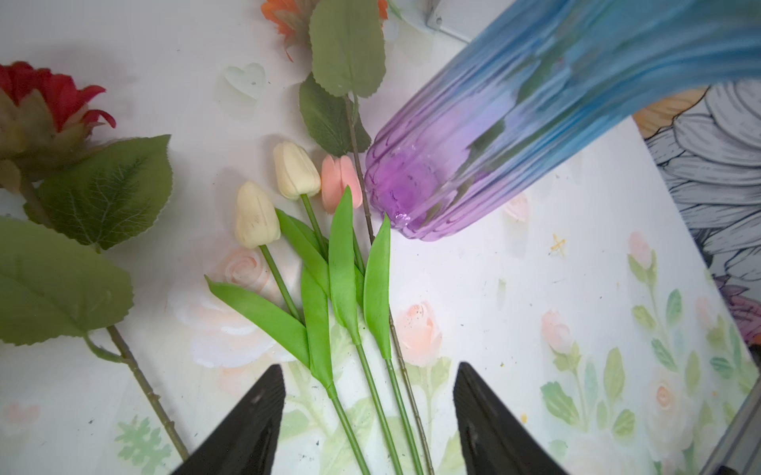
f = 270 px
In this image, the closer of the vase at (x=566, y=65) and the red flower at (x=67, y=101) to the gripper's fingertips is the vase.
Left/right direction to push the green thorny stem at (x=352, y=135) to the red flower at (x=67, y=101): left.
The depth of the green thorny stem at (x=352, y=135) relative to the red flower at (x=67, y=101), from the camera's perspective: farther.
